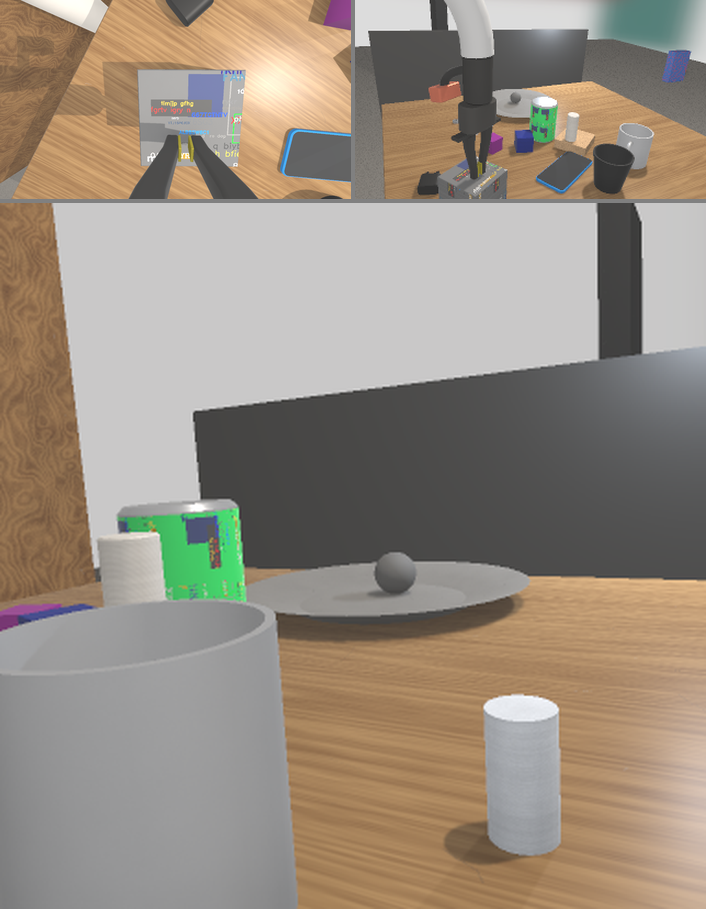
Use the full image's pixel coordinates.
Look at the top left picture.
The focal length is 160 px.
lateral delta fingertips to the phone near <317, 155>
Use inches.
right: 7.8 in
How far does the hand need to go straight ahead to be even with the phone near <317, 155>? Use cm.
8.8 cm
